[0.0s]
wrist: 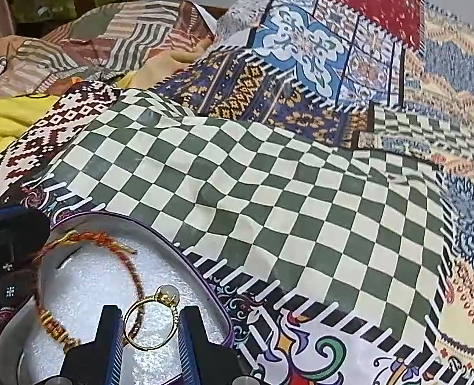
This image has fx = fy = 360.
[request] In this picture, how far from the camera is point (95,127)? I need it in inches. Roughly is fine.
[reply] approximately 9 in
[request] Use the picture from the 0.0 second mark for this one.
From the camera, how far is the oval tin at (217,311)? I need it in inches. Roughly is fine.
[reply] approximately 5 in
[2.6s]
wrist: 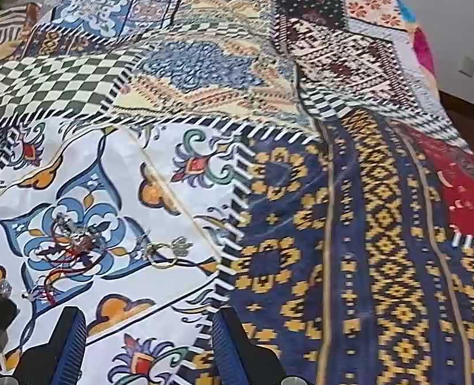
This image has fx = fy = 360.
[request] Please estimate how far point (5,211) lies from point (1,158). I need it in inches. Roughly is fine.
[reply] approximately 3 in
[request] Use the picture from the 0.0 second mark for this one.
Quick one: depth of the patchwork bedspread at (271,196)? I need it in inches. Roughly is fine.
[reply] approximately 8 in
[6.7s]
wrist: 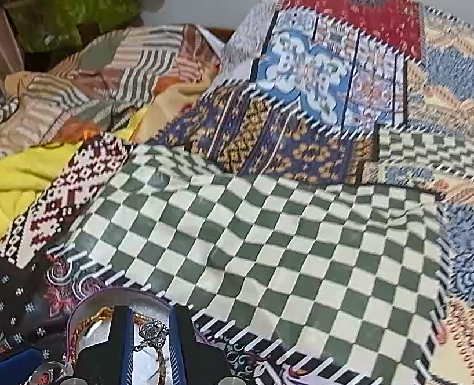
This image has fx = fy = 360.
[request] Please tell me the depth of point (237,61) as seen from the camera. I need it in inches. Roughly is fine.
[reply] approximately 19 in
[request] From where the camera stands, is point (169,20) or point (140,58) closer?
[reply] point (140,58)
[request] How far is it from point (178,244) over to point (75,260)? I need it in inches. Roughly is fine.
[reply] approximately 3 in
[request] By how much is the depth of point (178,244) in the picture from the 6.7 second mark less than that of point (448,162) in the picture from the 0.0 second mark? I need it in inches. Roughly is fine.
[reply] 2 in
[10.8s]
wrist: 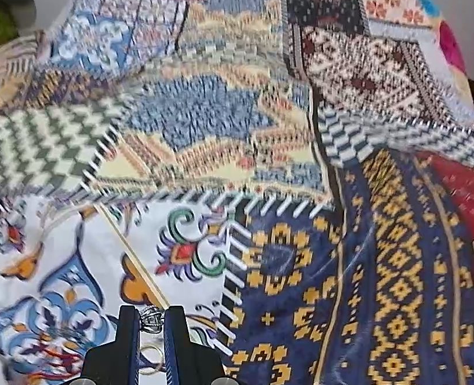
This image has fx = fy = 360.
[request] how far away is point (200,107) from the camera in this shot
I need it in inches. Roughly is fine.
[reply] approximately 13 in
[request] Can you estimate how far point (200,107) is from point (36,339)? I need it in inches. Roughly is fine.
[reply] approximately 9 in
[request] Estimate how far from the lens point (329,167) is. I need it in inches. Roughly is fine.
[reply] approximately 11 in
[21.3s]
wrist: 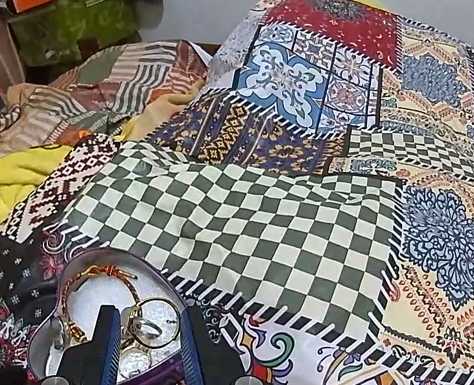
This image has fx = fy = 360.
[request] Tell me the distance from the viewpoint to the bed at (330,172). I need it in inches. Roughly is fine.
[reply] approximately 14 in
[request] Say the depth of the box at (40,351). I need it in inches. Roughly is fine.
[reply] approximately 6 in
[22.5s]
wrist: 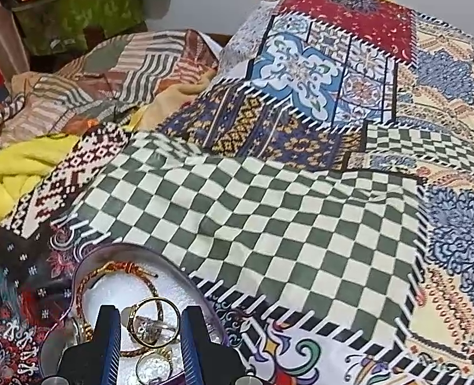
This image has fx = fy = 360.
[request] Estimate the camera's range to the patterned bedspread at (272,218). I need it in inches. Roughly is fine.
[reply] approximately 9 in
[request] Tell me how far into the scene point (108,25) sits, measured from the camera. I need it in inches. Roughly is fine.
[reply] approximately 53 in
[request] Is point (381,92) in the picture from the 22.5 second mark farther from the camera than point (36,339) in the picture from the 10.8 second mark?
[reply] yes
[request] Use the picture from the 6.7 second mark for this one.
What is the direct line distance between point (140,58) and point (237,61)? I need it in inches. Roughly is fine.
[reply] approximately 18 in
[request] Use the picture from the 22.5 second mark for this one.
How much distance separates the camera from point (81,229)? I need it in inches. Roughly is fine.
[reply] approximately 9 in
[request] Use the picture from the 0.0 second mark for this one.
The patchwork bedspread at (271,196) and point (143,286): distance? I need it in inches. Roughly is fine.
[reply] approximately 3 in
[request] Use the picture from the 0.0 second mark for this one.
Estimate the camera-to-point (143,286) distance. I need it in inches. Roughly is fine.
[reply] approximately 6 in
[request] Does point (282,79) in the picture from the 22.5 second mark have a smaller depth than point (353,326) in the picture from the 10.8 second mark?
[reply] no
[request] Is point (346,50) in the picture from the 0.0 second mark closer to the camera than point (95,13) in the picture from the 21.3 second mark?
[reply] yes
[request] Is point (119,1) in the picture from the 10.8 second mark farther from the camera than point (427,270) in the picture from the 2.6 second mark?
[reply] yes
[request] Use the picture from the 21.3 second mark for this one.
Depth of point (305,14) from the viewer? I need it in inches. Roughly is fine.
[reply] approximately 22 in
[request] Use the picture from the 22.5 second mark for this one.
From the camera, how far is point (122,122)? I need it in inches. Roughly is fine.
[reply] approximately 29 in
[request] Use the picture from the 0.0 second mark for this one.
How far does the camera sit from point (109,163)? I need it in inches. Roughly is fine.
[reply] approximately 8 in
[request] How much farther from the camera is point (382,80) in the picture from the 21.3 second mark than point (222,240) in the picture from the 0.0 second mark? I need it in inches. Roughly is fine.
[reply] 13 in
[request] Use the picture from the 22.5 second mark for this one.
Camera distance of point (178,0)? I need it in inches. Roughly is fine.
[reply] approximately 58 in
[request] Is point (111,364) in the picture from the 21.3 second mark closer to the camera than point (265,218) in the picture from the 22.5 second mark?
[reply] yes
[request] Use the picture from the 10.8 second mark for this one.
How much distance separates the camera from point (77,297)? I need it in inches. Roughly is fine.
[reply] approximately 8 in
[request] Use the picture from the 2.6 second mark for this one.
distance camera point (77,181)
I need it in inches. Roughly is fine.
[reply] approximately 9 in
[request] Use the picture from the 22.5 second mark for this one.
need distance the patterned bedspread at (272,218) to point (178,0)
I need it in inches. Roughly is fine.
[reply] approximately 61 in
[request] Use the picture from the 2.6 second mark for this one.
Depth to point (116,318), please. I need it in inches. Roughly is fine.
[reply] approximately 7 in
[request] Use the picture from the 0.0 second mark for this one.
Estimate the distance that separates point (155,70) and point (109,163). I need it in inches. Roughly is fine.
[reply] approximately 11 in
